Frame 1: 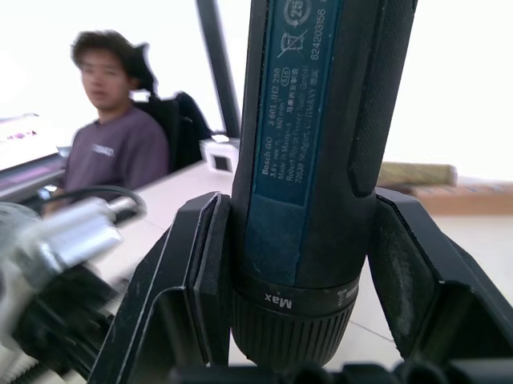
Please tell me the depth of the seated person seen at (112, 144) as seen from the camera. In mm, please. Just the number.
931
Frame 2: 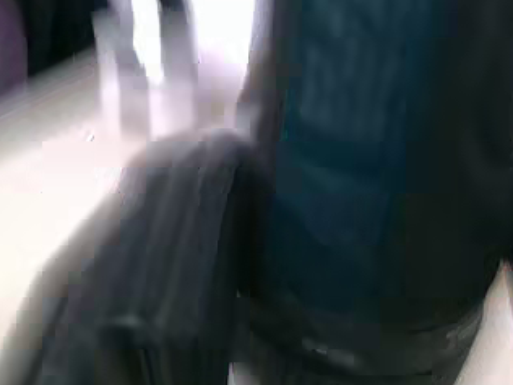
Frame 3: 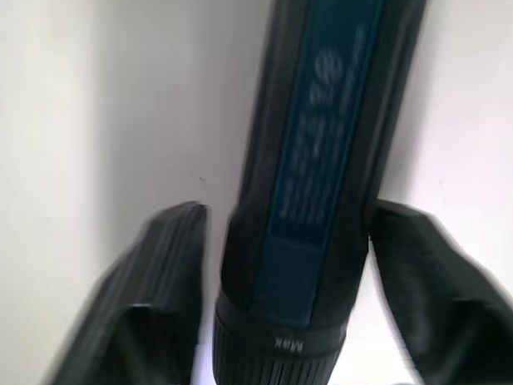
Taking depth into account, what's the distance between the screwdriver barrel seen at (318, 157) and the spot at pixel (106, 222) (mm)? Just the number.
82
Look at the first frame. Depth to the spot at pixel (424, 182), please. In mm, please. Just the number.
498
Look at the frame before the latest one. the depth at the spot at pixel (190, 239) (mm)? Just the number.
65
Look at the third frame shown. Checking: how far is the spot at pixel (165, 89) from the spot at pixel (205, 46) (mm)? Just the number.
18
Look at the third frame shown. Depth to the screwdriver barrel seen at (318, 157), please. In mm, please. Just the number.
67
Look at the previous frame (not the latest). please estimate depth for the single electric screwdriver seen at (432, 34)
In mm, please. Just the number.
57
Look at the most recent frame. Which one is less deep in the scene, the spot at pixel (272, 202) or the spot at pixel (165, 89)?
spot at pixel (272, 202)
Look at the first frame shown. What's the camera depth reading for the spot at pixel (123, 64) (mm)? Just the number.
939
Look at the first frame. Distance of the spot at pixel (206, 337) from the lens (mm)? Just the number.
62
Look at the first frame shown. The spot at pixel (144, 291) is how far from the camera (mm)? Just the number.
58
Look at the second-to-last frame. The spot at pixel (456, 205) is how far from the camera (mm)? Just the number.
69
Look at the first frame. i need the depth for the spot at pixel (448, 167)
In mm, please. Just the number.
487
